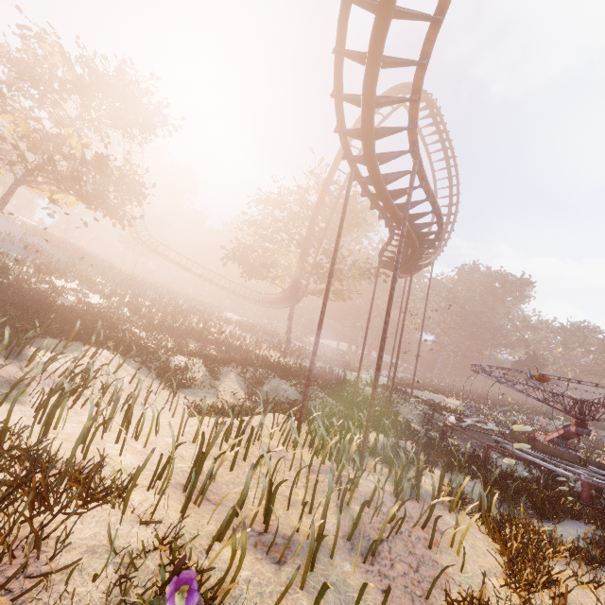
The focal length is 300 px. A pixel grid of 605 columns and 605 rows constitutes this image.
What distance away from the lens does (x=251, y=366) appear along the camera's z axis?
17.4 m

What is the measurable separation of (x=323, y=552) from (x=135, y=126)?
83.7ft

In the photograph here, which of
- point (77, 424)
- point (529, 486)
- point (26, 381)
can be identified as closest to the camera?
point (77, 424)

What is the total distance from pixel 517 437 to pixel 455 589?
12301 millimetres

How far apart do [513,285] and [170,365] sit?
73.0m

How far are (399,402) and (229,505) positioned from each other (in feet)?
65.6

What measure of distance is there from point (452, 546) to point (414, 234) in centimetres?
1038

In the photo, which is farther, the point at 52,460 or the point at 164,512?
the point at 52,460

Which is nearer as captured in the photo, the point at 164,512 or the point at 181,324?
the point at 164,512

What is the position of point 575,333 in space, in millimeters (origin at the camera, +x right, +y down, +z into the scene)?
(58827, 6627, 65250)

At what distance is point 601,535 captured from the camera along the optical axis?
747 cm

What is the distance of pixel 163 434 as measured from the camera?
7.12 metres

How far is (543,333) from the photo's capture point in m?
65.5

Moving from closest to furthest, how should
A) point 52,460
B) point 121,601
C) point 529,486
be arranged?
1. point 121,601
2. point 52,460
3. point 529,486

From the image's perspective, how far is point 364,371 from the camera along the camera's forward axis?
4947 cm

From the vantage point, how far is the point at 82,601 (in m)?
2.73

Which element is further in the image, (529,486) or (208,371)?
(208,371)

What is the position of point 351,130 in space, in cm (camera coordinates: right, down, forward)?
(142, -499, 880)

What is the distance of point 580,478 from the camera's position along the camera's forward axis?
411 inches

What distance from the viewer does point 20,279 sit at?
60.4 feet

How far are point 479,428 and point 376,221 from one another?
66.7m

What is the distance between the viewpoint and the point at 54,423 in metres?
6.81

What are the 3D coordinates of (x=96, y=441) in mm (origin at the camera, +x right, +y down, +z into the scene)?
(-4004, 2715, 5891)
